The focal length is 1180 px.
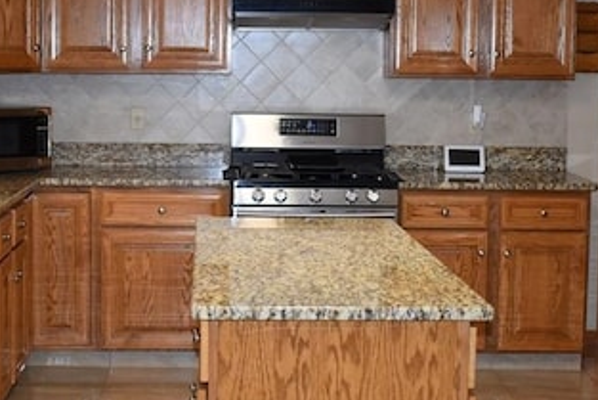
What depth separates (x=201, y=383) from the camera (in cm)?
285

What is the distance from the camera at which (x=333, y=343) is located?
2844mm

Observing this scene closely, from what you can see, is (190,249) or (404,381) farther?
(190,249)

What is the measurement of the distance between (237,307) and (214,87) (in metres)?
3.45

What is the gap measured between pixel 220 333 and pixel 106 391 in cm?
258

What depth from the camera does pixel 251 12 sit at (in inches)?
220

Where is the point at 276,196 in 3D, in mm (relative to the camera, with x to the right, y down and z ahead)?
(-107, -18, 5514)

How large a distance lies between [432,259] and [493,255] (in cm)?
233

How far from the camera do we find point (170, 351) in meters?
5.64

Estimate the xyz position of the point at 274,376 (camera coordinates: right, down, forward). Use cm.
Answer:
(-6, 42, 285)

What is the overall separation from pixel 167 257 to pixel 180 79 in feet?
3.35

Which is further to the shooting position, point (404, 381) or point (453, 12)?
point (453, 12)

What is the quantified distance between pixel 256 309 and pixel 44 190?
2956 mm

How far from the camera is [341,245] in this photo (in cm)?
357

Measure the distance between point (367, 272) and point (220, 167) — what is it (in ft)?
9.80

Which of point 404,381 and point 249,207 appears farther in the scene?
point 249,207

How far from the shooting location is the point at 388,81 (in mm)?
6139

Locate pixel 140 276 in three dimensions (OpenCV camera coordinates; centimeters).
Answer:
(-74, 36, 556)

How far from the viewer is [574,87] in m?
6.18

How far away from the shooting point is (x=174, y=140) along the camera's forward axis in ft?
20.0

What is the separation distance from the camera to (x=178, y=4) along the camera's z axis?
5.69m
